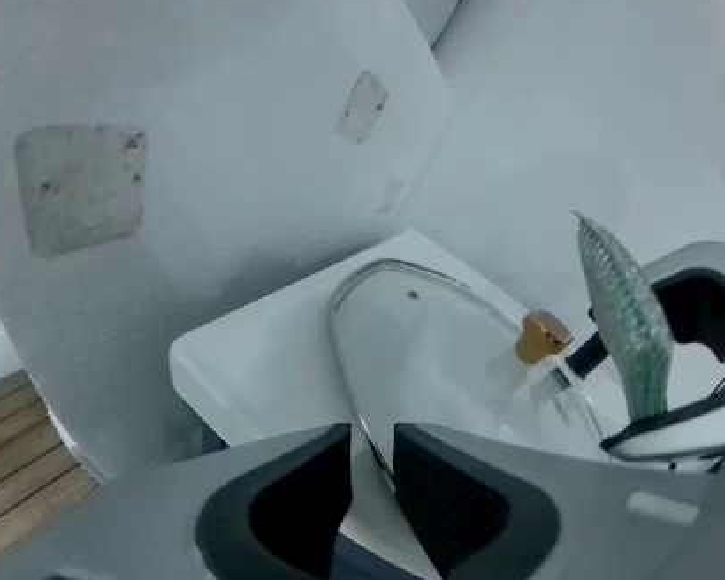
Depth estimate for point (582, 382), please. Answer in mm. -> 317 mm
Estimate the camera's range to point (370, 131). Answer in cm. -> 24.2 cm
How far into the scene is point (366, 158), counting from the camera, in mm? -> 267 mm
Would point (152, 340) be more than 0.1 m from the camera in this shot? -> yep
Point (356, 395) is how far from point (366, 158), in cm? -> 23.6 cm
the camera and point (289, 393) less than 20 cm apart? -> yep
